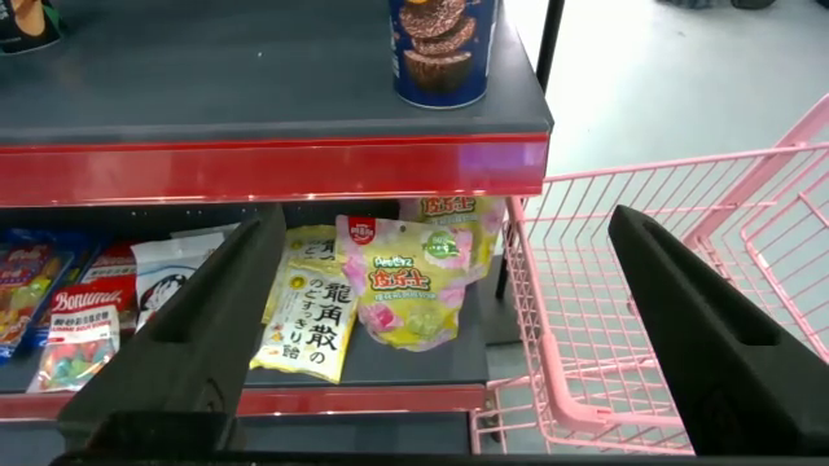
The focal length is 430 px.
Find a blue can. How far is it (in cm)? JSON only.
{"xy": [442, 27], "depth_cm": 24.1}
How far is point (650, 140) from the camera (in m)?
1.880
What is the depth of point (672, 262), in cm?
10.0
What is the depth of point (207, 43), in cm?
36.4
